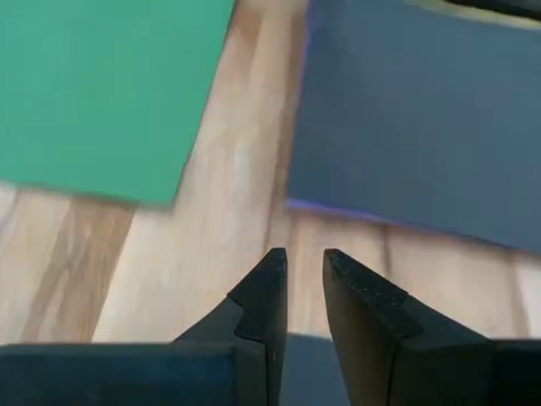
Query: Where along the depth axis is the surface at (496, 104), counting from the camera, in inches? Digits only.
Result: 10.4
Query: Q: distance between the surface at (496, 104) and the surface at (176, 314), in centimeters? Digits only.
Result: 25.9
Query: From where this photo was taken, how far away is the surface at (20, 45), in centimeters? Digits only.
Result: 23.9
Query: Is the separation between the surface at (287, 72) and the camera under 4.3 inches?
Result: No
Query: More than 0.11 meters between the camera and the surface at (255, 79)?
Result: Yes
